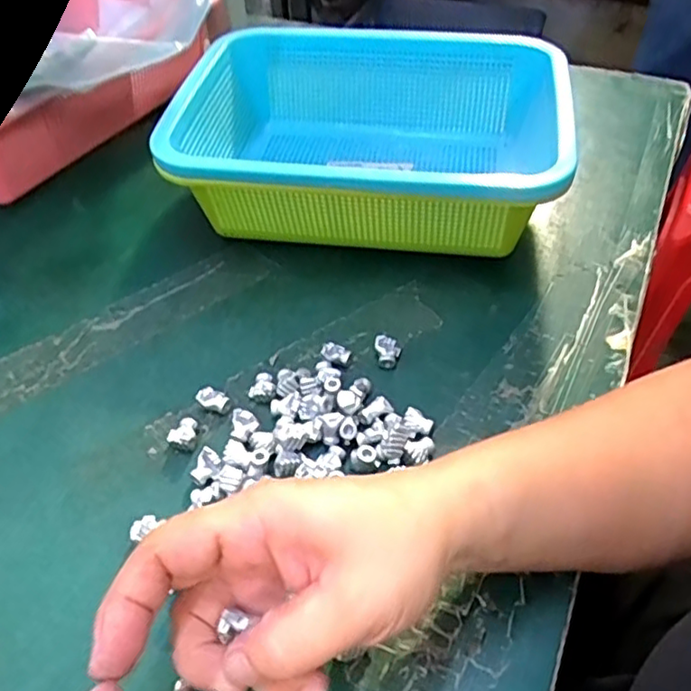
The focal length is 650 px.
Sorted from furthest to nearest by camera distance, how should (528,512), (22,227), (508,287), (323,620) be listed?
1. (22,227)
2. (508,287)
3. (528,512)
4. (323,620)

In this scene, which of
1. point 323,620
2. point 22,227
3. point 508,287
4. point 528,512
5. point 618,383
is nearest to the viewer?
point 323,620

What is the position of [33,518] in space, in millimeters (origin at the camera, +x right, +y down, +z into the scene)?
(-161, 89, 334)

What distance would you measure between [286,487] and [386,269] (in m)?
0.25

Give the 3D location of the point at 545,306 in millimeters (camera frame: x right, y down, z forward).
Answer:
(131, -25, 420)

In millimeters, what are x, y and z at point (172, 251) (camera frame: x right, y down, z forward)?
(-124, -68, 469)

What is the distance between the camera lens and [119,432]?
36.7cm

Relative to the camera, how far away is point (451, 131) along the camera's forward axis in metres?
0.52

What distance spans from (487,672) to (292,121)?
0.43 m

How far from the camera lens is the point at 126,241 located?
0.48 m

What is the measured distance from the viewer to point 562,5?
1.90 meters

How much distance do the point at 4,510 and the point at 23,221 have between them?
9.95 inches

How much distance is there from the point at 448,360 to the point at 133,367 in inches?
7.64

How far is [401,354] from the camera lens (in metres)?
0.39

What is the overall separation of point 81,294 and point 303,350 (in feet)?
0.53

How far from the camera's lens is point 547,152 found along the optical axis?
0.41 metres

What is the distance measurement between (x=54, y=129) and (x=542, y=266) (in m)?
0.38

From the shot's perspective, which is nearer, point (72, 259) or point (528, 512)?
point (528, 512)

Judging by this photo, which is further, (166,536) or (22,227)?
(22,227)

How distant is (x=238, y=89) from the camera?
512mm

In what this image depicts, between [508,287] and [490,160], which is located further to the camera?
[490,160]

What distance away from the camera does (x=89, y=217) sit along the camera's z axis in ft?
1.64

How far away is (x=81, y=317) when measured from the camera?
429mm
